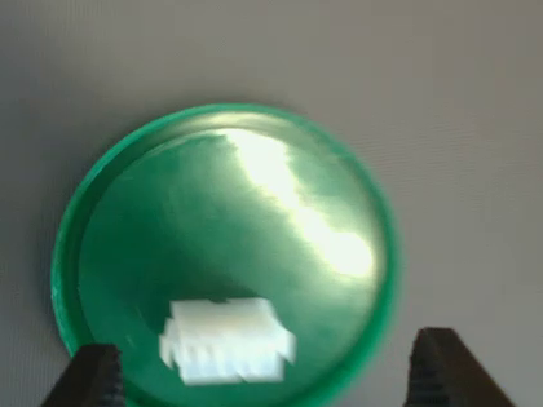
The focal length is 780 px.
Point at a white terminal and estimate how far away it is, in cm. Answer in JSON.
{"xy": [226, 344], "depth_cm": 19.7}
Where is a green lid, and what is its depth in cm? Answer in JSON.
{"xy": [239, 182], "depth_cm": 20.0}
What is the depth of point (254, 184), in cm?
20.0
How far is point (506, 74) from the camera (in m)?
0.202
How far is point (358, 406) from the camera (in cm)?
21.8
